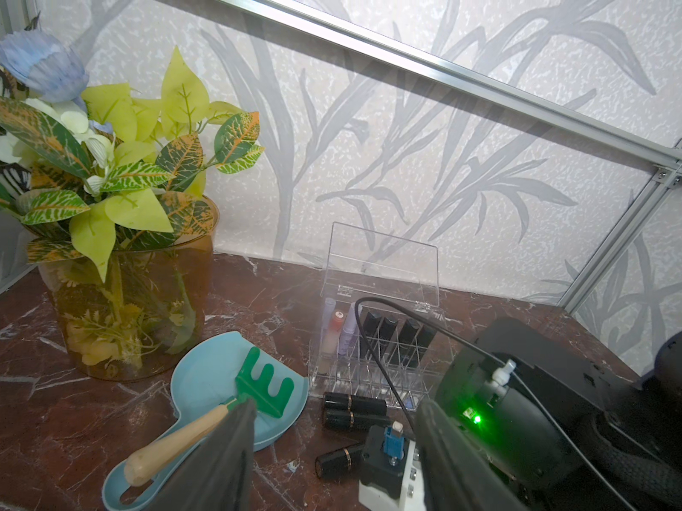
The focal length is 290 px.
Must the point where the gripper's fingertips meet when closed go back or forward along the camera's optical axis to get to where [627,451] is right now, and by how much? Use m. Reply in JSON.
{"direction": "forward", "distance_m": 0.036}

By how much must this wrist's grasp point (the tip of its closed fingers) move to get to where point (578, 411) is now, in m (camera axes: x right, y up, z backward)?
(0.116, -0.020, -0.045)

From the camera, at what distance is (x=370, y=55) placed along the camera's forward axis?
1.470ft

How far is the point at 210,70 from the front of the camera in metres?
0.45

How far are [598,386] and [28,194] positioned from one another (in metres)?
0.37

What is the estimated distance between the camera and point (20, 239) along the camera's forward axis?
1.465ft

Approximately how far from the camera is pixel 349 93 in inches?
19.82

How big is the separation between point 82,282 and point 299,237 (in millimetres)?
394

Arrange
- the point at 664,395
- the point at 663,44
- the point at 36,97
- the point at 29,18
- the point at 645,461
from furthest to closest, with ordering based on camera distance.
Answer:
the point at 663,44, the point at 29,18, the point at 36,97, the point at 664,395, the point at 645,461

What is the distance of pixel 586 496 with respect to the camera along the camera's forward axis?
0.471 ft

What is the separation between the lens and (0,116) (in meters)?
0.16

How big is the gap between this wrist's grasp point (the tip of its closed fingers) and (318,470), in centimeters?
24.6

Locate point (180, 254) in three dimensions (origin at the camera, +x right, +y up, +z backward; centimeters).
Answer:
(-15.8, 0.1, -27.8)

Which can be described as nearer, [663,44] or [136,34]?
[136,34]

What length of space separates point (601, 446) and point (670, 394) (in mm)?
49

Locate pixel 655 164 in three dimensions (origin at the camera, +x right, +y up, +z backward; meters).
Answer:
(0.716, 0.194, -0.669)

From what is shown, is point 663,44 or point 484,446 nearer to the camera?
point 484,446

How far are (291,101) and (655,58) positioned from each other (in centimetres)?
69.4

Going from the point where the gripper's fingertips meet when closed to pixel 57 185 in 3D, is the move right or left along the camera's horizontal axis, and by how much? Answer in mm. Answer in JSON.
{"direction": "left", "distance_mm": 207}

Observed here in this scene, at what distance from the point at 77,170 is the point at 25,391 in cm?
23.6

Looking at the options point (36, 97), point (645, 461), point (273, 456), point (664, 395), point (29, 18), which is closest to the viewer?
point (645, 461)

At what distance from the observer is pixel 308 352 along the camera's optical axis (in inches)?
16.45

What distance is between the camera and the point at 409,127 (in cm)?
54.9

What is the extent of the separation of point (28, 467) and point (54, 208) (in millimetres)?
214

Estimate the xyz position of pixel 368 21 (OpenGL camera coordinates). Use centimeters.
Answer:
(4.3, 35.1, -45.8)

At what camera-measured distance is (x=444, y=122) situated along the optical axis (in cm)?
55.6

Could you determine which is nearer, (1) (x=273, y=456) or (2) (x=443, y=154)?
(1) (x=273, y=456)
